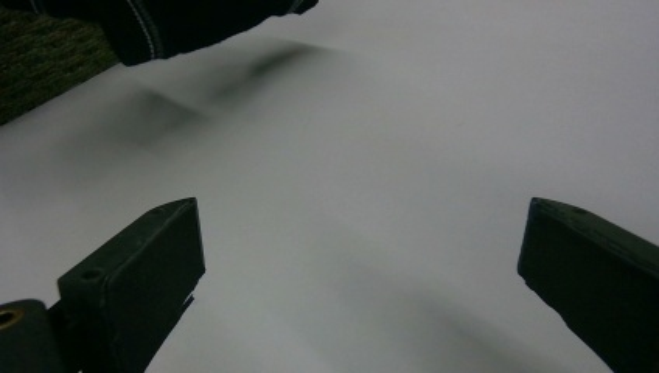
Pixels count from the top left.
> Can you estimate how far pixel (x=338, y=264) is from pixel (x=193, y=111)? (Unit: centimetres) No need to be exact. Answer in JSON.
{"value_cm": 20}
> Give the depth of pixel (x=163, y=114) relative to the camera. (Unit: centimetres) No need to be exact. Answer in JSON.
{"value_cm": 29}
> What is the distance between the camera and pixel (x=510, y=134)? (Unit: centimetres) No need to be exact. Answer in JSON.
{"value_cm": 19}
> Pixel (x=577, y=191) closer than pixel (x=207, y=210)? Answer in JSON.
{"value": true}
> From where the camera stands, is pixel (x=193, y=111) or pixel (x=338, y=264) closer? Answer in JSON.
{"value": "pixel (x=338, y=264)"}
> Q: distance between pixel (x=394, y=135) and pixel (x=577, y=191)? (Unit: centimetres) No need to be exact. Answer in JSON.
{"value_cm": 10}
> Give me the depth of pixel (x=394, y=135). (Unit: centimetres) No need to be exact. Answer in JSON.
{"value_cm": 21}
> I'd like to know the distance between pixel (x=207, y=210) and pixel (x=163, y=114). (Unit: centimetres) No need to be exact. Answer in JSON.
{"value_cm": 14}
